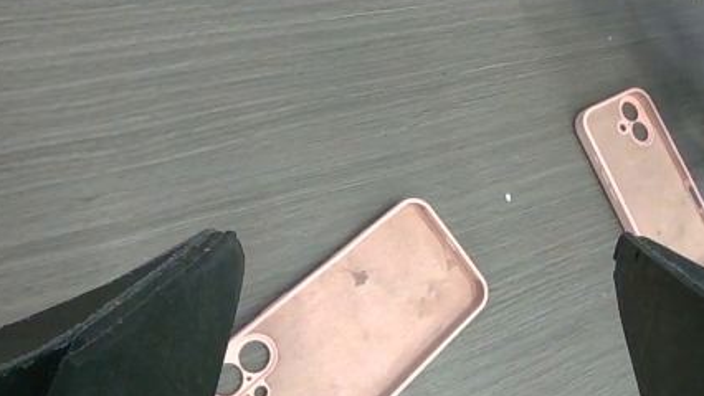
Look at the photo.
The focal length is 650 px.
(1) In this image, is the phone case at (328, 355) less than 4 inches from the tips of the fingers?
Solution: no
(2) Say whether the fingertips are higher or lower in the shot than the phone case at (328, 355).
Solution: higher
